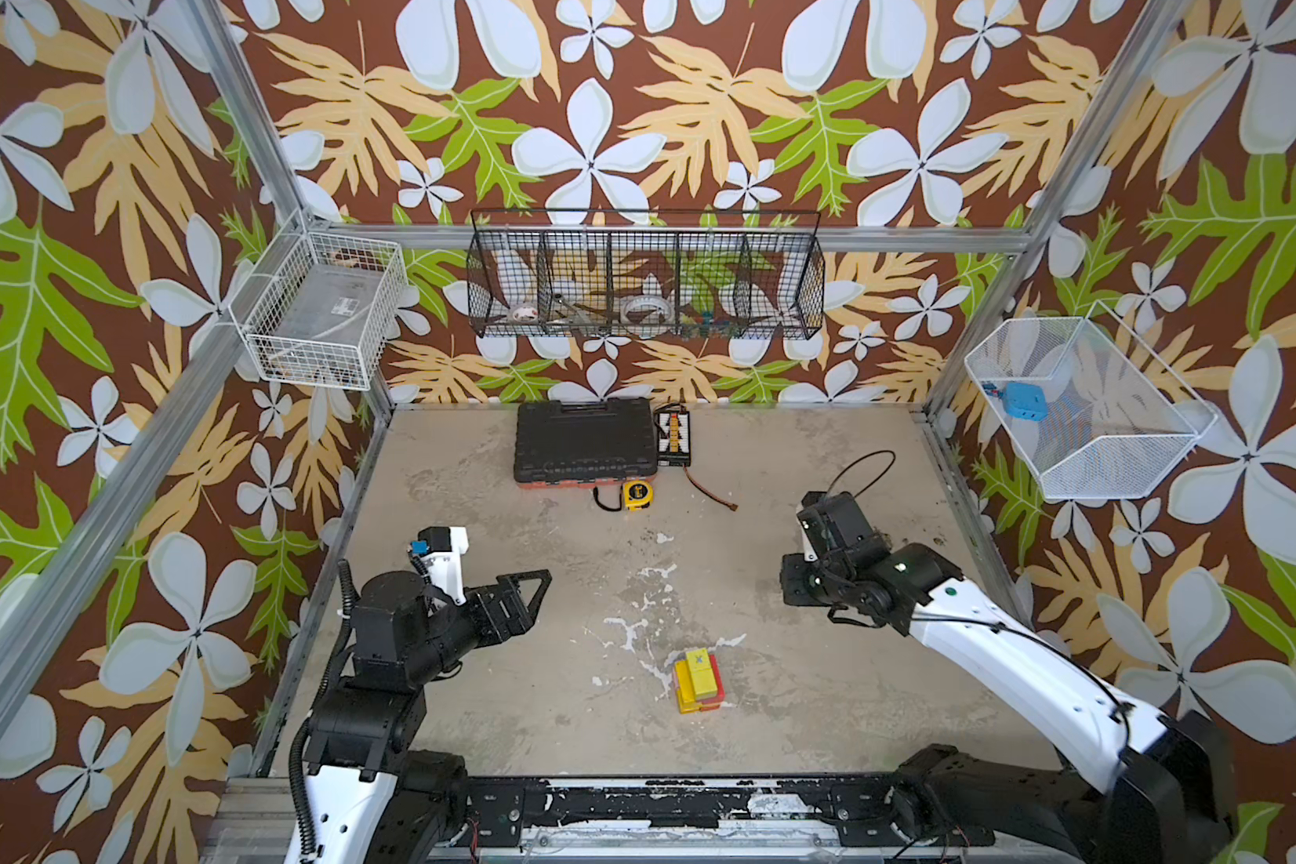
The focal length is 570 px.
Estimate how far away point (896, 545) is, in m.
1.023
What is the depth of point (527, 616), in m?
0.628
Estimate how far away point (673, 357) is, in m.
1.167
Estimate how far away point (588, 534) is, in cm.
103.9
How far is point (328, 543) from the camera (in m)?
1.056
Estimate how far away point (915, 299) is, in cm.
106.3
